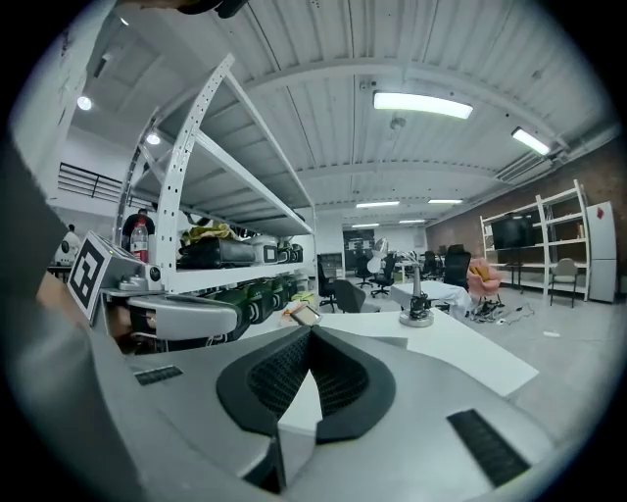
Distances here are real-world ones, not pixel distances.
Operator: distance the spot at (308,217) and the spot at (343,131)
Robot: Approx. 2.60 m
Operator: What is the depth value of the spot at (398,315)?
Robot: Approx. 0.62 m
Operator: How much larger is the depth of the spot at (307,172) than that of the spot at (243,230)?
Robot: Approx. 1.31 m
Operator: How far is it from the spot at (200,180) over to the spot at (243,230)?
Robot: Approx. 0.94 m
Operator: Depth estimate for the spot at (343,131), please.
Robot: Approx. 1.84 m
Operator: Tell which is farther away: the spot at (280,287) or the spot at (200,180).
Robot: The spot at (280,287)
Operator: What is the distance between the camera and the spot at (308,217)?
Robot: Approx. 4.23 m
